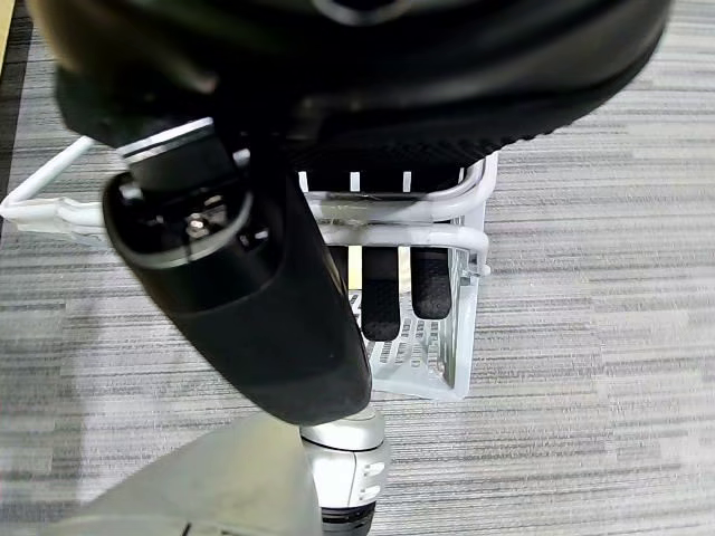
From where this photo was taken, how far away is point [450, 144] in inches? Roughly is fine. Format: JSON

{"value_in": 2}

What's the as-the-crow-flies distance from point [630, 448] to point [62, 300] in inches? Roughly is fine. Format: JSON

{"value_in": 41}

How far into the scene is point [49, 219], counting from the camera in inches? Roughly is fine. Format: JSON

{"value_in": 6}

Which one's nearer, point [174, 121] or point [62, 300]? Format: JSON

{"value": "point [174, 121]"}

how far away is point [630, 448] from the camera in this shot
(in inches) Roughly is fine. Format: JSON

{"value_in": 23}

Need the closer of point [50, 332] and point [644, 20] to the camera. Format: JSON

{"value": "point [644, 20]"}

